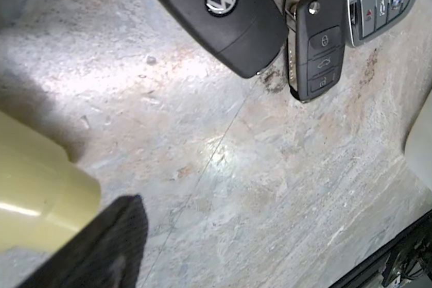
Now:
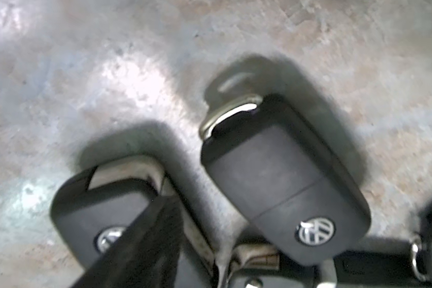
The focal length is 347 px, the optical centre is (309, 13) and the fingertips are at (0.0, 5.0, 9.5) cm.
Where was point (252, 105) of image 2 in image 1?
out of view
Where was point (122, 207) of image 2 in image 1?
out of view
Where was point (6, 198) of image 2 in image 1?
[103, 32]
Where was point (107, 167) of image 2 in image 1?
out of view
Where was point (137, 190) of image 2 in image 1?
out of view
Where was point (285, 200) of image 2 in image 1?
out of view
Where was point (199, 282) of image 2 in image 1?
[279, 20]
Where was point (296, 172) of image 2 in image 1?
out of view
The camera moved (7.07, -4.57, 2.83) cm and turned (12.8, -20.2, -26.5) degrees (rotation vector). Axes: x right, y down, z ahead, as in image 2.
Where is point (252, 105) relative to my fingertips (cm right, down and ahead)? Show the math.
Same point in image 1: out of view, so can't triangulate
Depth ≈ 10.6 cm
Right of the camera ≈ -1.7 cm
Down from the camera ≈ 2.6 cm
From the fingertips = (right, down, depth) - fingertips = (-1.7, 2.6, 10.6) - (0.0, 5.0, 9.5) = (-1.7, -2.4, 1.1) cm
Between the fingers? no
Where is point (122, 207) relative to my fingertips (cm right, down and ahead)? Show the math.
Same point in image 1: out of view, so can't triangulate
Depth ≈ 10.3 cm
Right of the camera ≈ -5.5 cm
Down from the camera ≈ 5.4 cm
From the fingertips = (right, down, depth) - fingertips = (-5.5, 5.4, 10.3) - (0.0, 5.0, 9.5) = (-5.5, 0.4, 0.8) cm
Between the fingers? no
